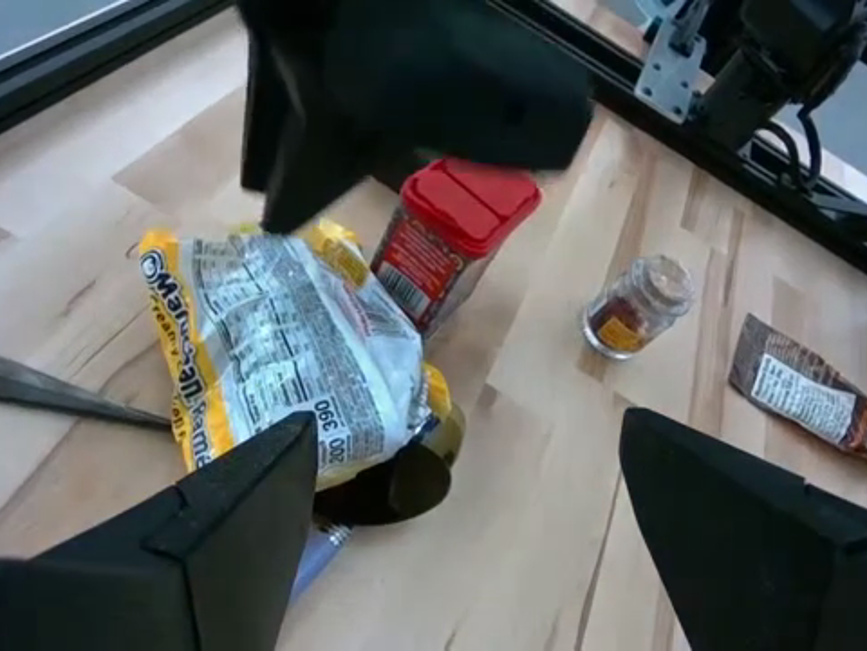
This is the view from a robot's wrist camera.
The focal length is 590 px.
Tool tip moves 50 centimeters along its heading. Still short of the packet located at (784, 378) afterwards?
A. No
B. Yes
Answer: A
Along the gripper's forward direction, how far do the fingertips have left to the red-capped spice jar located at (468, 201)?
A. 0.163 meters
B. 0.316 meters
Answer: A
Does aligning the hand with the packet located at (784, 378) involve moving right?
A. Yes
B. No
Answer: A
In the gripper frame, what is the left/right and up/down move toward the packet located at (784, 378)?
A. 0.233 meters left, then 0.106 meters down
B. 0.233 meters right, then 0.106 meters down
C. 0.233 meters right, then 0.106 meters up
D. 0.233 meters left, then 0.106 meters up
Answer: B
